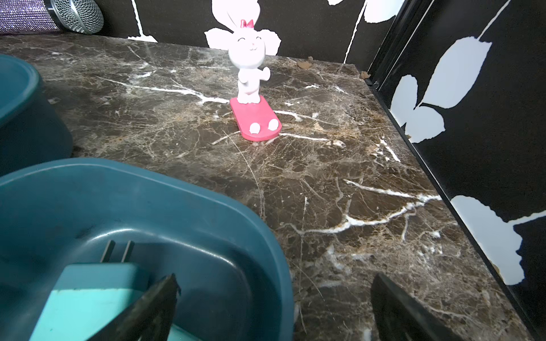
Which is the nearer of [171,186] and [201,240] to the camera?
[171,186]

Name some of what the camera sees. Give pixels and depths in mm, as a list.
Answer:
- light blue plug [88,294]: 103 mm

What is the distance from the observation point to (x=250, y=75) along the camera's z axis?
8.92 inches

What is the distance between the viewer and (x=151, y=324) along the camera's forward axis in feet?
0.251

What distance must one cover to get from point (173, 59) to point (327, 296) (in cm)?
36.8

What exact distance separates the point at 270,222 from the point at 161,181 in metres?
0.102

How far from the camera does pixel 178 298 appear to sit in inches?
5.20

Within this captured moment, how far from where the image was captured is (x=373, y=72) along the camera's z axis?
16.40 inches

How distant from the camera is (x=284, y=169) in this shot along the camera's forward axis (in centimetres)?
21.4

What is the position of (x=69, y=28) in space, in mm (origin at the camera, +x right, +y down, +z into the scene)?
(-314, -212, 299)

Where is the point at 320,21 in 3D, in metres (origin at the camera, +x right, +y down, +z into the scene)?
(0.091, -0.260, 0.349)

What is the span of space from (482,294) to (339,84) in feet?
1.009

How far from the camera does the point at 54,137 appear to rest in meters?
0.163

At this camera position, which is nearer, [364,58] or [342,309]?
[342,309]

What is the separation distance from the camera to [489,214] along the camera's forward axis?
0.241 metres

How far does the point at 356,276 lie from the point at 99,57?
42.3cm

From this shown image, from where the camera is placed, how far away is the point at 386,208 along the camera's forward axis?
0.204 m

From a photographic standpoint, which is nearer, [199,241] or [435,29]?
[199,241]
